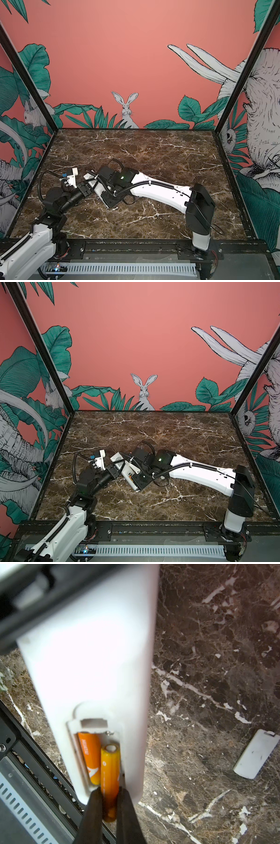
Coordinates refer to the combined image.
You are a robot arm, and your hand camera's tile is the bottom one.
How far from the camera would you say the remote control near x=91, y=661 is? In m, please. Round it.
0.05 m

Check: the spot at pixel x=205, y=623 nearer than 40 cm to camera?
yes

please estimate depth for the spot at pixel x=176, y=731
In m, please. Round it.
0.23 m

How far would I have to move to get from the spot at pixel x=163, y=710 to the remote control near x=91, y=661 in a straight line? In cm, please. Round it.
18 cm

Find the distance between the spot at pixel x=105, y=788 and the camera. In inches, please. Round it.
3 in

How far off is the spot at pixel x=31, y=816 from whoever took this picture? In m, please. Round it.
0.24 m

